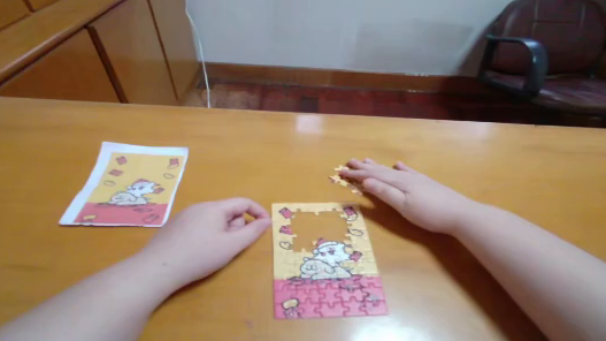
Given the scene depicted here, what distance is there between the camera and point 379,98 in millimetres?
1866

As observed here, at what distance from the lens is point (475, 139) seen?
0.547m

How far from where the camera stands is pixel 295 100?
1.858 metres

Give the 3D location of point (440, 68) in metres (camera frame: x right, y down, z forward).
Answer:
(0.719, -0.720, 1.847)

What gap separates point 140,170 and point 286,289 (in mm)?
258

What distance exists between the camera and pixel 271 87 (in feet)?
6.224

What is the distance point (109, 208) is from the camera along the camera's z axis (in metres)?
0.399

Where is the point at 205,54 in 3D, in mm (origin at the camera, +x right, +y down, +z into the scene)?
(-465, -733, 1629)

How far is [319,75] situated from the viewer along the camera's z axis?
76.51 inches

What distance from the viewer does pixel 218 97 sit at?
184.6 cm

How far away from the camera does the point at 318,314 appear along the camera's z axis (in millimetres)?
335

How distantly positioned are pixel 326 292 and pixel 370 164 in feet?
0.688

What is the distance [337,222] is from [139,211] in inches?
8.63

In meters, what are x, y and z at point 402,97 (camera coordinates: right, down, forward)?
(0.525, -0.521, 1.886)

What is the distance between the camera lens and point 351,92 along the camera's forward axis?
1867 mm
